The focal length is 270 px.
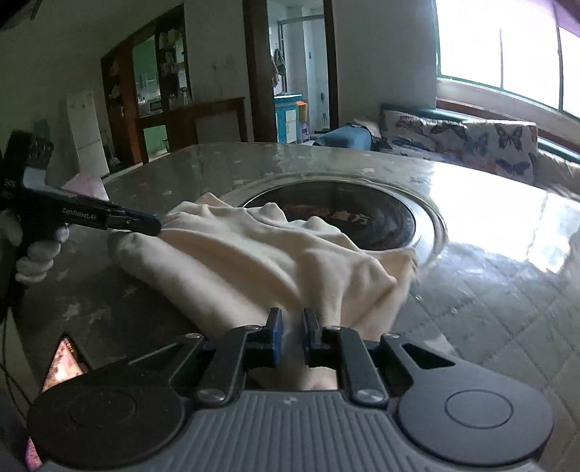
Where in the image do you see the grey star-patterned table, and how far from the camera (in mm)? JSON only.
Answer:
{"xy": [489, 272], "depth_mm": 220}

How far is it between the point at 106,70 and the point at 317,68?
3553 millimetres

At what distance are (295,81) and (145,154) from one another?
273.4cm

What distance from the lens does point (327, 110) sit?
13.438 ft

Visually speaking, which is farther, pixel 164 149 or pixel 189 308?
pixel 164 149

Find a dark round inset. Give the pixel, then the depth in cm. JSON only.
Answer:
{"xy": [344, 214], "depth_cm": 33.5}

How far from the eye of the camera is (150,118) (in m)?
1.989

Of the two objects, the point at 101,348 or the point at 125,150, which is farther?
the point at 125,150

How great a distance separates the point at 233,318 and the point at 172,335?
7.2 centimetres

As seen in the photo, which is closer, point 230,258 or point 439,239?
point 230,258

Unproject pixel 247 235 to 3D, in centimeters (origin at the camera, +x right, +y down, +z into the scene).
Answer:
(-4.0, -1.6, 23.2)

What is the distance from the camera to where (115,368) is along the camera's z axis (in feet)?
0.200

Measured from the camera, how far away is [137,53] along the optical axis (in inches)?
112.70

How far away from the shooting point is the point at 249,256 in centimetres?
18.6

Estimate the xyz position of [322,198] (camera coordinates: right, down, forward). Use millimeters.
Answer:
(43, -80, 380)

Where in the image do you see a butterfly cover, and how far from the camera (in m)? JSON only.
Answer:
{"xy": [471, 142], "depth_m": 1.342}

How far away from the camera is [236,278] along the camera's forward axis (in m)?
0.180

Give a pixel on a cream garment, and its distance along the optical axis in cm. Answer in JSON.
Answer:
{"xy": [272, 254], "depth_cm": 19.8}

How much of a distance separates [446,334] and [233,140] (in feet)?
8.988

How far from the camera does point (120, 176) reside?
598 mm

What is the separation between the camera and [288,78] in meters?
3.703
